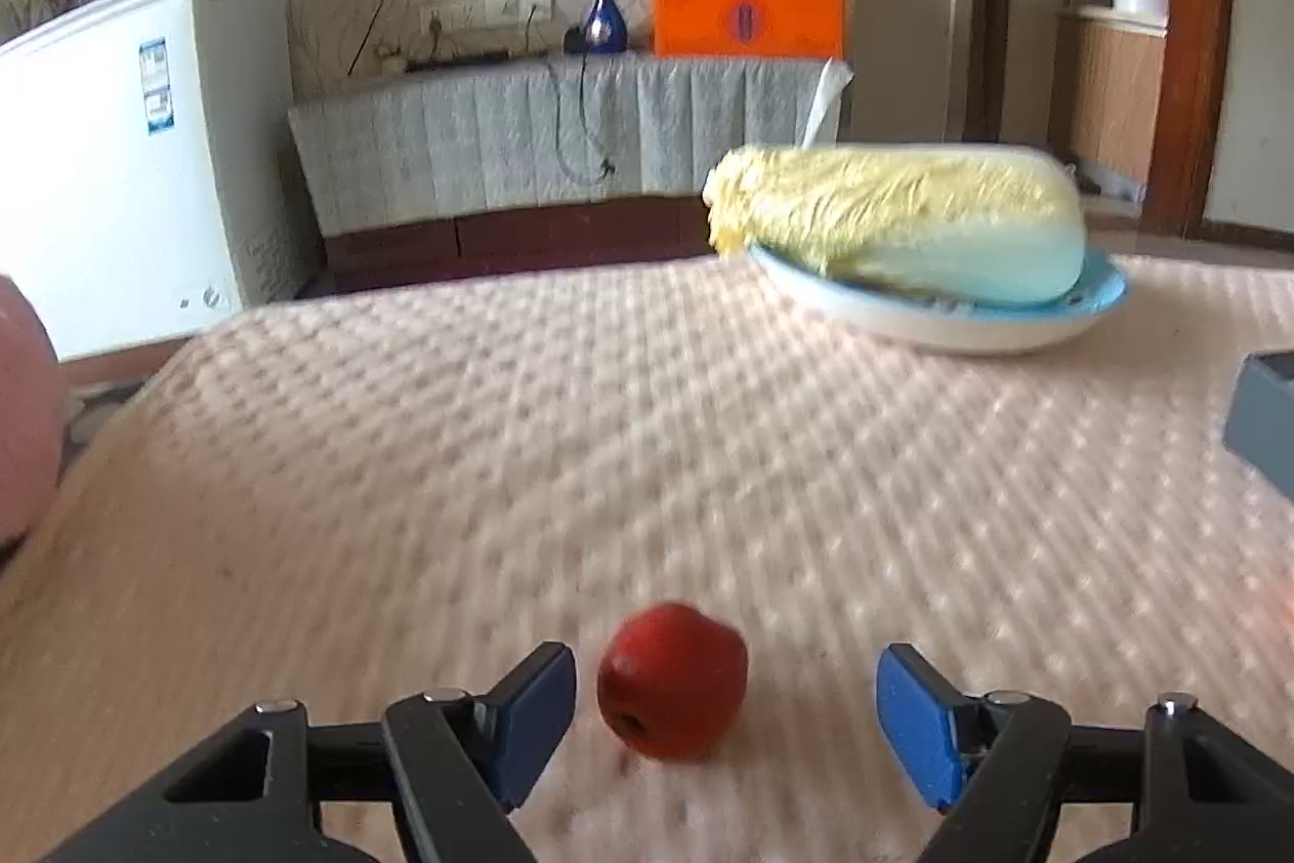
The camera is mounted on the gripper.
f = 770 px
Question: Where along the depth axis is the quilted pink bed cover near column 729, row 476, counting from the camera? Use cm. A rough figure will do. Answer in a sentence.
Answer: The quilted pink bed cover near column 729, row 476 lies at roughly 27 centimeters from the camera.

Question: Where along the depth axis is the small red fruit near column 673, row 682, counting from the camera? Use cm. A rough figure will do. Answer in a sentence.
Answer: The small red fruit near column 673, row 682 lies at roughly 16 centimeters from the camera.

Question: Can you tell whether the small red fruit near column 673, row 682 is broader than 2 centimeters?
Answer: Yes

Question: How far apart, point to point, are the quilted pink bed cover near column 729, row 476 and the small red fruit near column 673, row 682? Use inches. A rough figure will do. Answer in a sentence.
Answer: In the real scene, the quilted pink bed cover near column 729, row 476 and the small red fruit near column 673, row 682 are separated by 5 inches, point to point.

